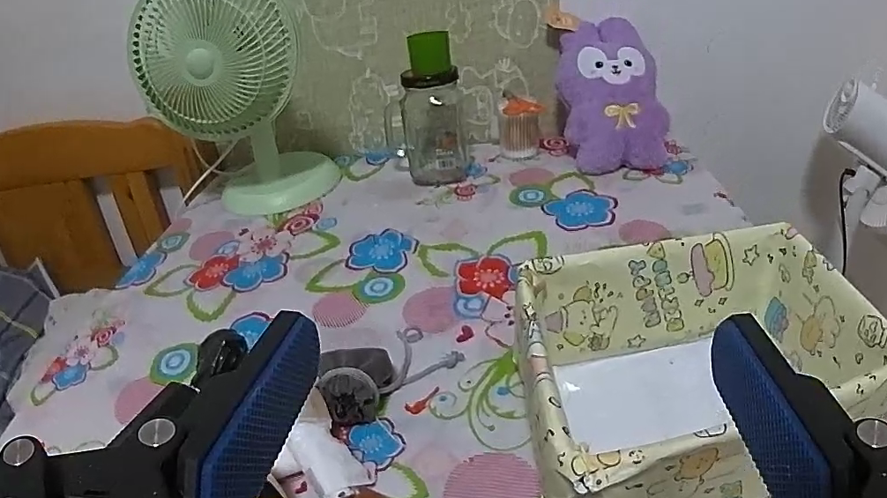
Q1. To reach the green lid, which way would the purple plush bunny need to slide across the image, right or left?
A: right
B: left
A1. B

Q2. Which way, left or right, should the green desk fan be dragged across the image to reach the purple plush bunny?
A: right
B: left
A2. A

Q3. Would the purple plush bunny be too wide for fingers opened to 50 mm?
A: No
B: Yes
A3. B

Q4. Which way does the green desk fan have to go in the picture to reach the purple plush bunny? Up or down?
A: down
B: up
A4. A

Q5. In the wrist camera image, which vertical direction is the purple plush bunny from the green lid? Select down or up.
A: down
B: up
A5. A

